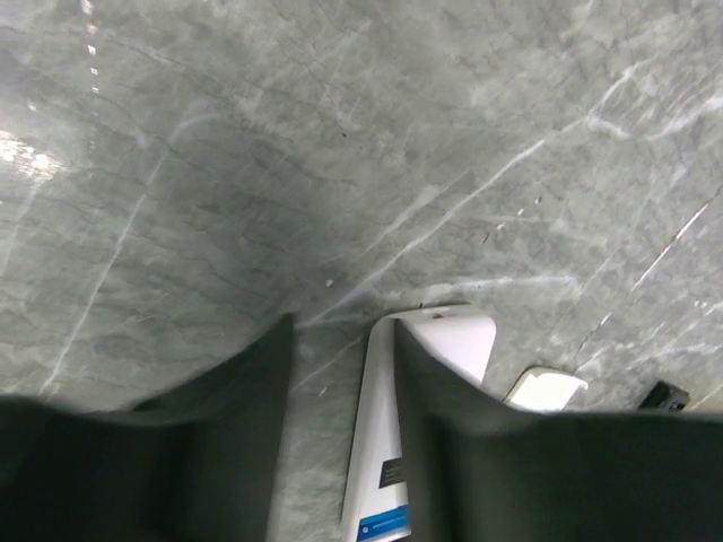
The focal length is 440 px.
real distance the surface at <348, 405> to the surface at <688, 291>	0.22 m
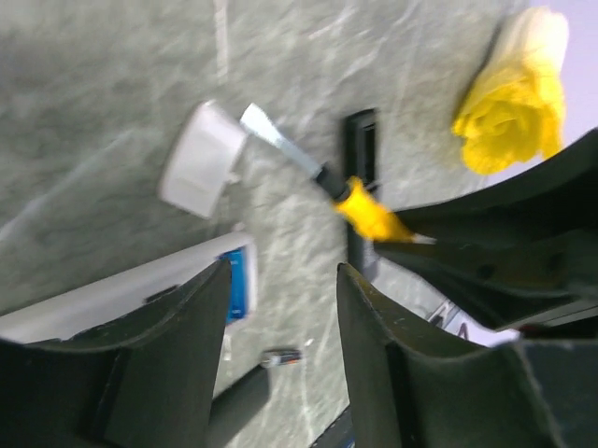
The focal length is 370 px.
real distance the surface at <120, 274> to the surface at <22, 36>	0.09 m
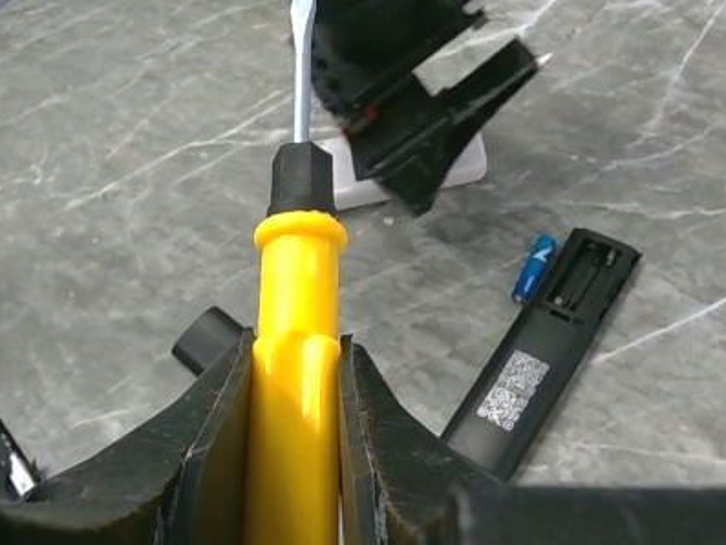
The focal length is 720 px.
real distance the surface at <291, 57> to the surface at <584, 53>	0.22 m
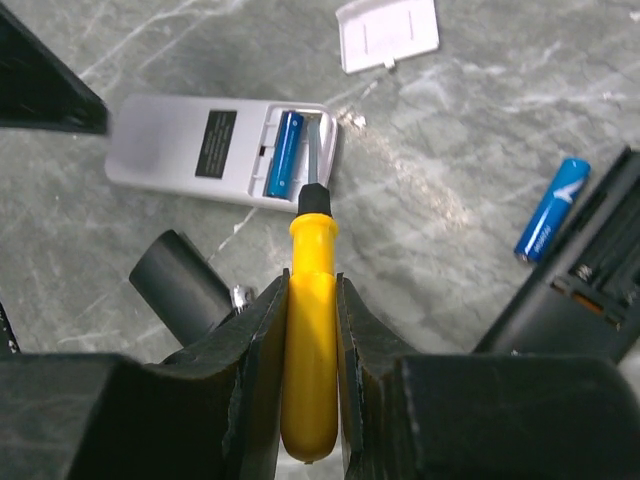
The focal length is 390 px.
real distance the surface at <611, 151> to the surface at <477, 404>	0.17 m
